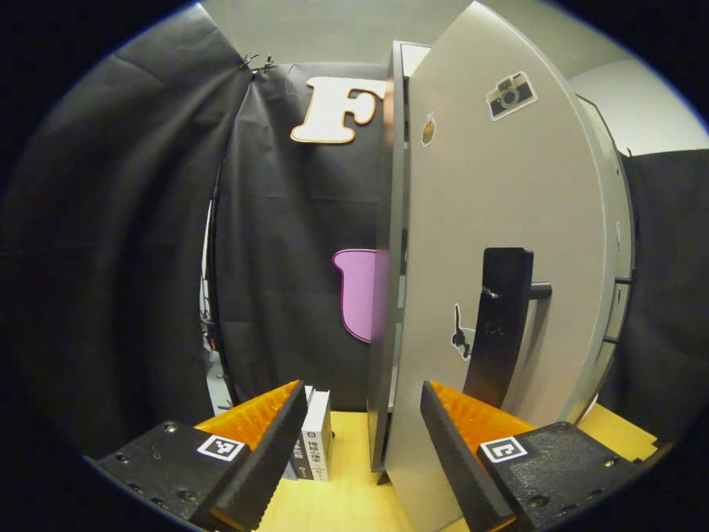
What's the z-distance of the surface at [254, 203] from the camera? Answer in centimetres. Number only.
63.9

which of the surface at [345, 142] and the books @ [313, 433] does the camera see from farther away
surface at [345, 142]

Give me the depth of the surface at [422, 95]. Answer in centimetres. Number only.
25.5

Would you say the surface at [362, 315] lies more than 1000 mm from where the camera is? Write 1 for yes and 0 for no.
0

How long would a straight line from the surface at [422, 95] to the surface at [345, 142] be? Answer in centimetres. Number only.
41.5

